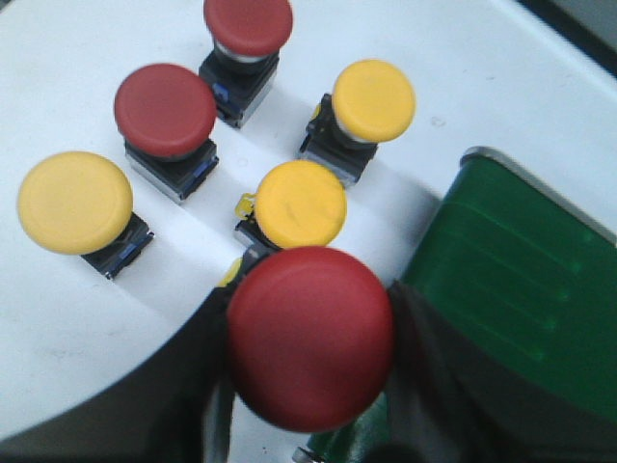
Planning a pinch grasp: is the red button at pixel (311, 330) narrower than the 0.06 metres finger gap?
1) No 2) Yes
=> 2)
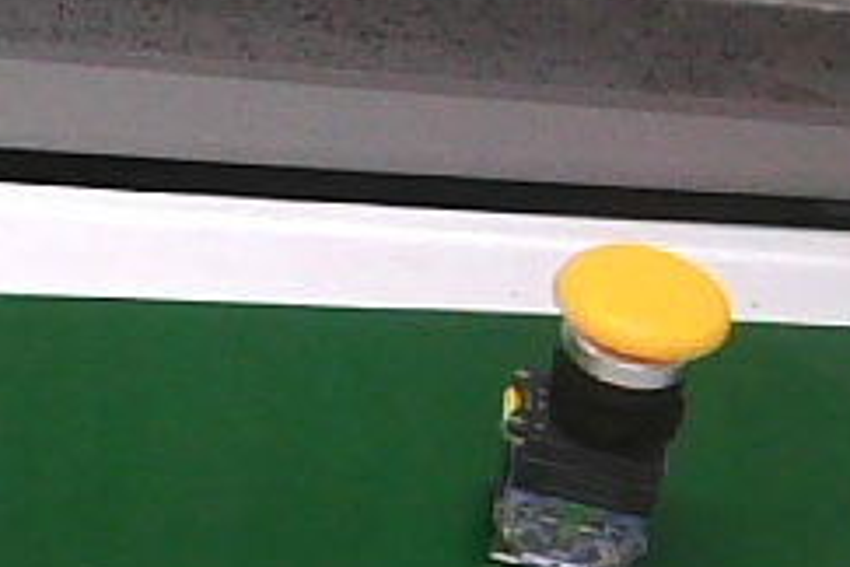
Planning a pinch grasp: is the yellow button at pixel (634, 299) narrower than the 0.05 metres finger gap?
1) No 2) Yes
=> 2)
